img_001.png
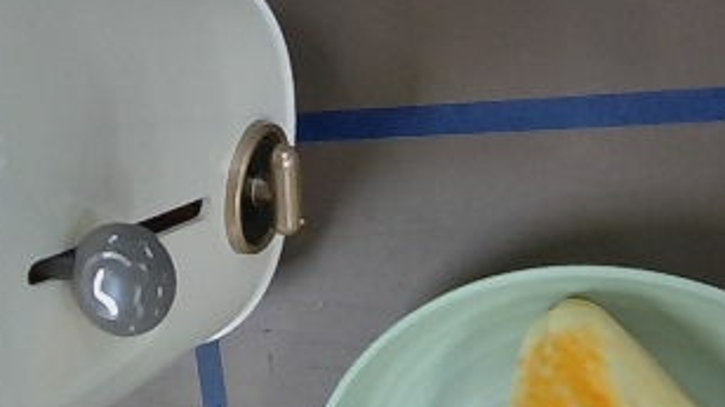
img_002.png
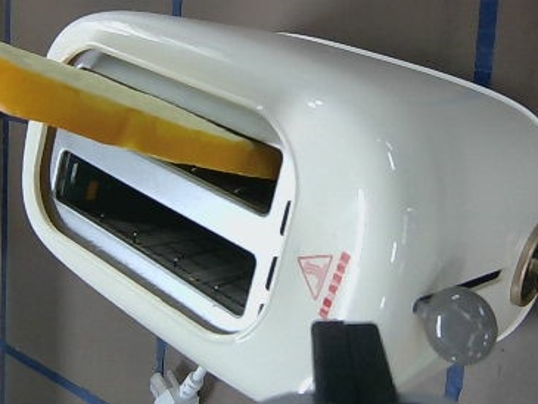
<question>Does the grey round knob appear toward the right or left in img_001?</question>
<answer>left</answer>
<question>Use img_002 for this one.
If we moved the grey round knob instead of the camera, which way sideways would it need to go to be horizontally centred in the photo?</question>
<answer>left</answer>
